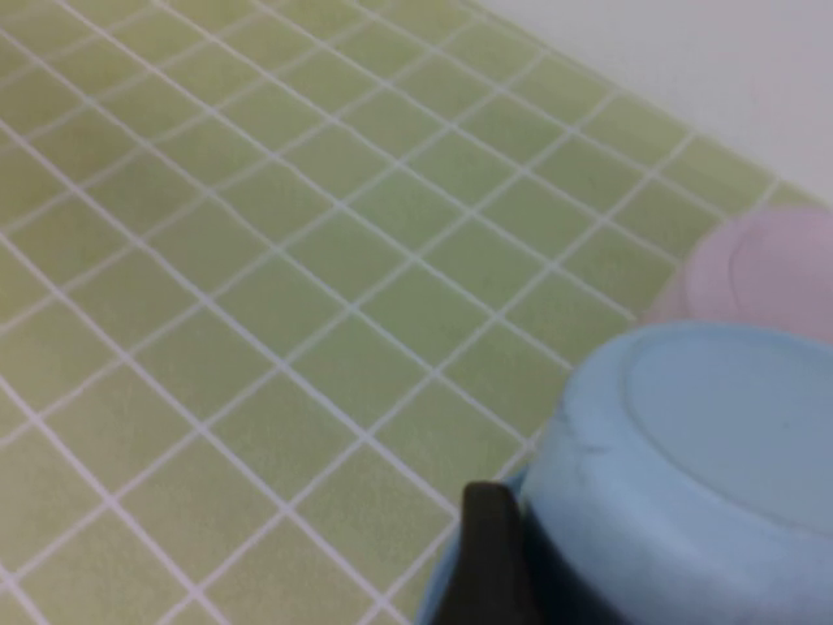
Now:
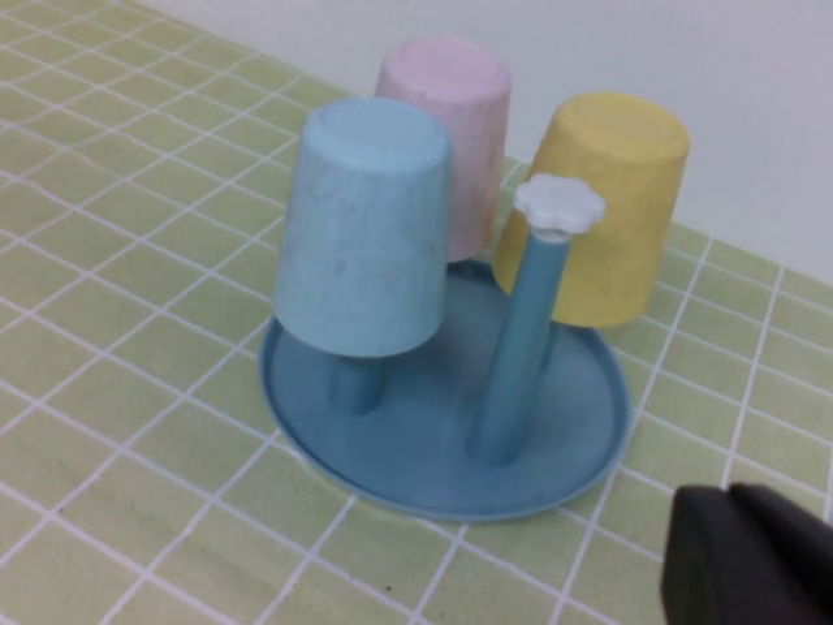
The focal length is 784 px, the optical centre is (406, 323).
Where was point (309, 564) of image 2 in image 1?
out of view
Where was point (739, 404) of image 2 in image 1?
out of view
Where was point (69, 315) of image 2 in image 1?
[167, 509]
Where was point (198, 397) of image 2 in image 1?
out of view
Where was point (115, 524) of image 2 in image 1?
out of view
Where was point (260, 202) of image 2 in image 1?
[456, 299]
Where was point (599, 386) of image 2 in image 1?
out of view
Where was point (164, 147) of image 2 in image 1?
[337, 190]
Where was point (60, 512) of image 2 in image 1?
out of view
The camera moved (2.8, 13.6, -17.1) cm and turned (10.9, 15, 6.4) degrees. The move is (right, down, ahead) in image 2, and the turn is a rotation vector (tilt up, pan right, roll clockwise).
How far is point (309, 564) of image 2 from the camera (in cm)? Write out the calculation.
In image 1: out of view, so can't triangulate
Depth ≈ 32.4 cm
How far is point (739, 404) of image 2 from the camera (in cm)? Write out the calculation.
In image 1: out of view, so can't triangulate
Depth ≈ 43.4 cm
